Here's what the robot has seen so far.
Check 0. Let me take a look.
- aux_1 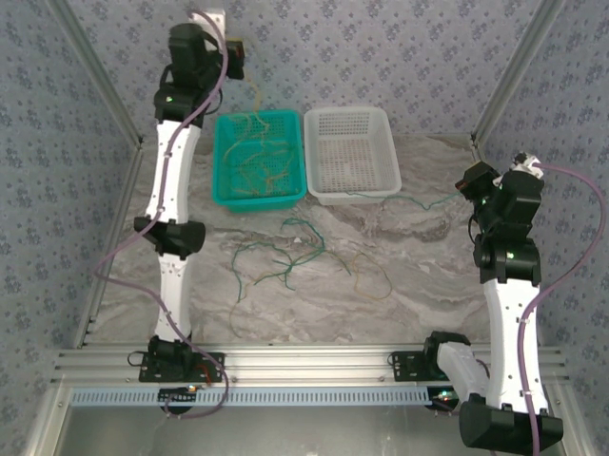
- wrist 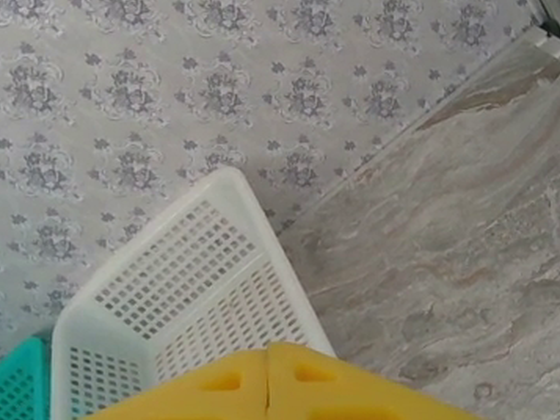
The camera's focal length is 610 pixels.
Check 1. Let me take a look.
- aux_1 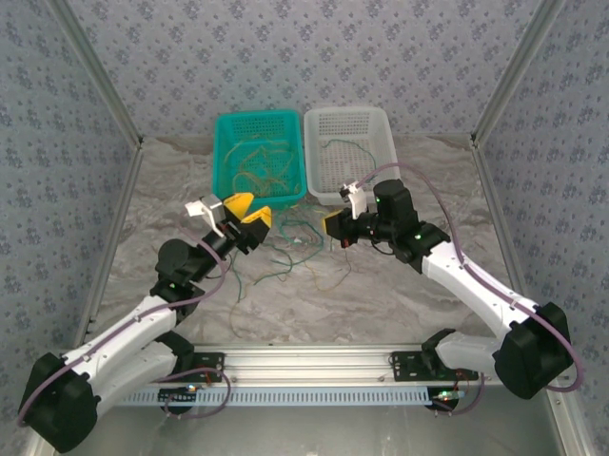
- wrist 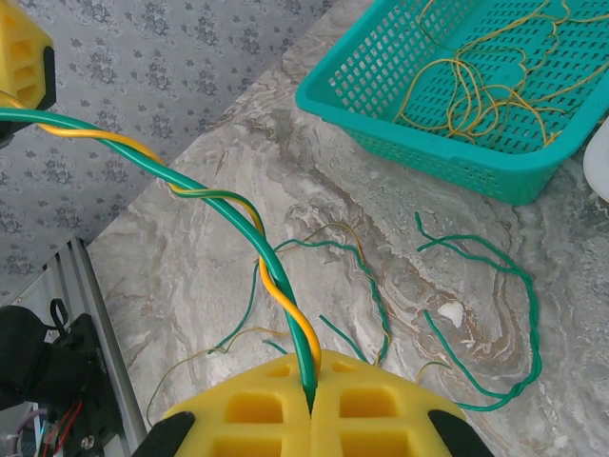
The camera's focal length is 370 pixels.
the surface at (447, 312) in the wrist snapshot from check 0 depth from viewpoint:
20 in.
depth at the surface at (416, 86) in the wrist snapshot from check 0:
25 in.
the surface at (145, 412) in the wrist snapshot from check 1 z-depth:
15 in.
